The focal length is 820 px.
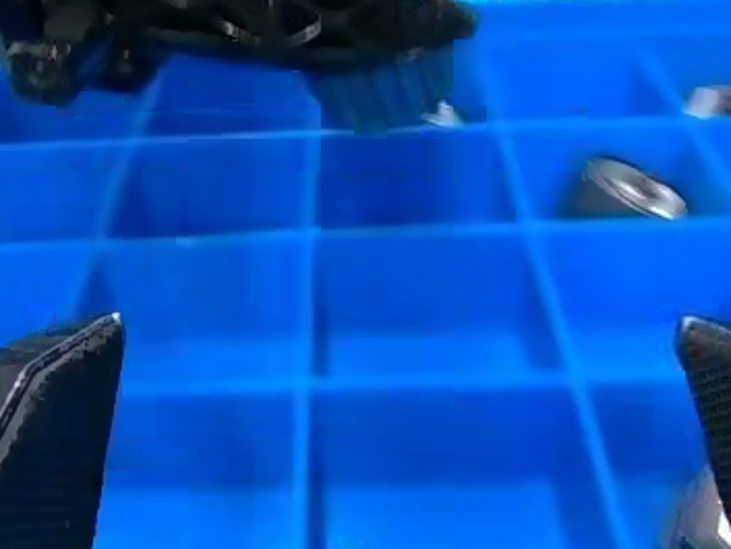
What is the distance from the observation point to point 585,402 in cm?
15.7

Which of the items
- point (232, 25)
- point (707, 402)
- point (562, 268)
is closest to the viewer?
point (707, 402)

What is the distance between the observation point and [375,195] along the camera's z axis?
227 mm

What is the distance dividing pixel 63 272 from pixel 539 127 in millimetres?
131

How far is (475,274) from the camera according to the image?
0.197 meters

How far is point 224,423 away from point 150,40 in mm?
79

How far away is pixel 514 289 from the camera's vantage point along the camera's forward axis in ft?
0.655

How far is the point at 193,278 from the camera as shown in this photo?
0.195 metres

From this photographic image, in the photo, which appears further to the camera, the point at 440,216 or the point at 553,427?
the point at 440,216

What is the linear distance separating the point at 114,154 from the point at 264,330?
6.5cm

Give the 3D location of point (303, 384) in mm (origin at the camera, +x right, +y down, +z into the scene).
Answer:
(-12, 22, 161)

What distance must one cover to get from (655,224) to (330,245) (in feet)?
0.249

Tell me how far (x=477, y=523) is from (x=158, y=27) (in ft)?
0.387

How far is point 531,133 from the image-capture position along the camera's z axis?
0.736ft

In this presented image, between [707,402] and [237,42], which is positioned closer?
[707,402]

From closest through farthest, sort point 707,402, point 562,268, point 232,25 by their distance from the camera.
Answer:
point 707,402, point 232,25, point 562,268

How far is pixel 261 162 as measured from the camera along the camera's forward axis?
0.220 metres

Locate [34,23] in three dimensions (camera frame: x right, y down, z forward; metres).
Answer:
(-0.066, -0.050, 0.157)

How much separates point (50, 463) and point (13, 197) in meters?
0.170

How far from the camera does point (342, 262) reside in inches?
7.68

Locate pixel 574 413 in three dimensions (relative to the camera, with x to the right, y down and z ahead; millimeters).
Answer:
(40, 27, 159)

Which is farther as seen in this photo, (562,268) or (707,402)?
(562,268)

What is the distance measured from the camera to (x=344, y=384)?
15.9 centimetres
